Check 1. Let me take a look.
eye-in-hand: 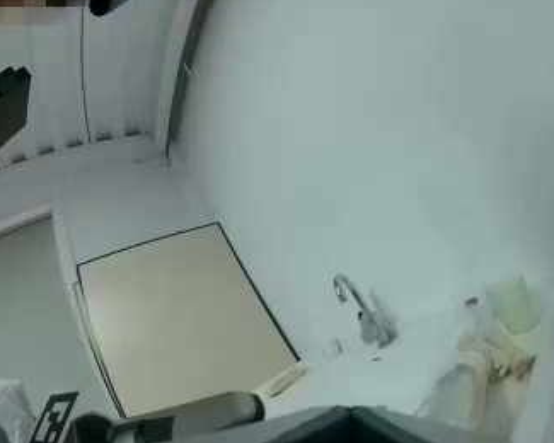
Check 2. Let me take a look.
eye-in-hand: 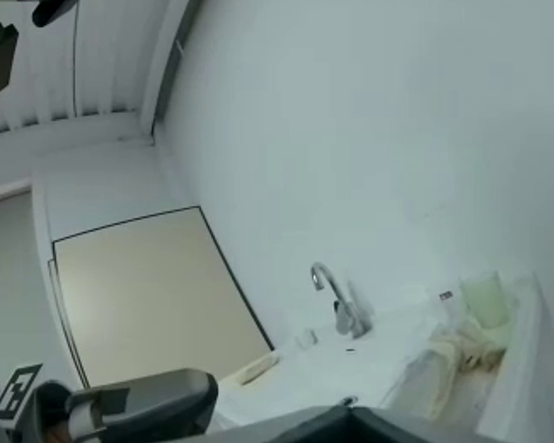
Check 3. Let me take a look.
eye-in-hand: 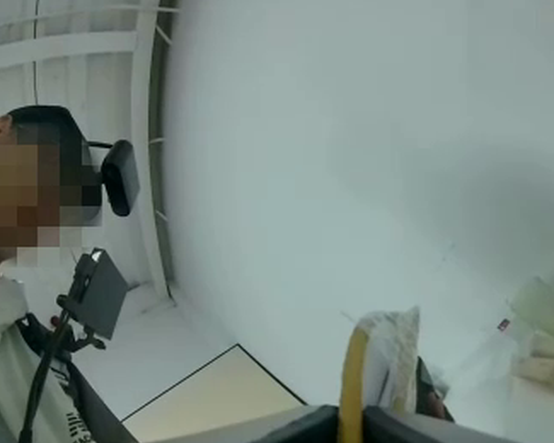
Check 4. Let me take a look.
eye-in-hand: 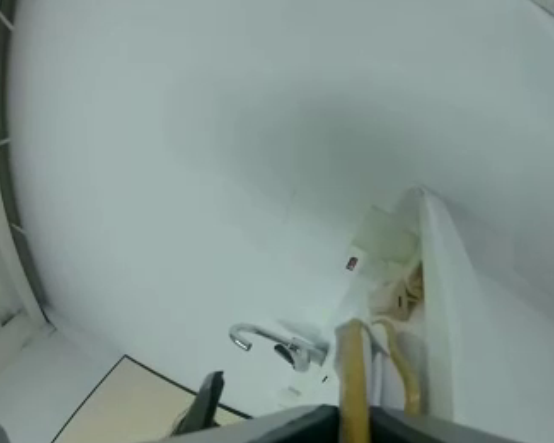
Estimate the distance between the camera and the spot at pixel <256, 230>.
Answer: ~62.3 cm
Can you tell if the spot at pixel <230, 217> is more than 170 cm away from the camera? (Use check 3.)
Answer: nope
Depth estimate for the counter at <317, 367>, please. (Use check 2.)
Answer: ~69.0 cm
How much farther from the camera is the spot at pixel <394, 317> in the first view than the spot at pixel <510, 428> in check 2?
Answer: 55.6 cm
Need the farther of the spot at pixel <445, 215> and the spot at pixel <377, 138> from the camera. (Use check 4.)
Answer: the spot at pixel <377, 138>
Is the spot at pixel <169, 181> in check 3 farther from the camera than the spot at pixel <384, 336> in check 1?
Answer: yep
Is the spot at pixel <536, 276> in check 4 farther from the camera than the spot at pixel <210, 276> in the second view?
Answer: nope
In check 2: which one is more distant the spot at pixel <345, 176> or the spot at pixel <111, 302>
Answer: the spot at pixel <111, 302>
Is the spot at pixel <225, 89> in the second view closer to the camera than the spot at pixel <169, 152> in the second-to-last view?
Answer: yep
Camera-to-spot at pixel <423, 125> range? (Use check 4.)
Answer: ~39.0 cm
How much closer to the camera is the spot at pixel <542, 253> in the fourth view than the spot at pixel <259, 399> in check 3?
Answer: 90.7 cm
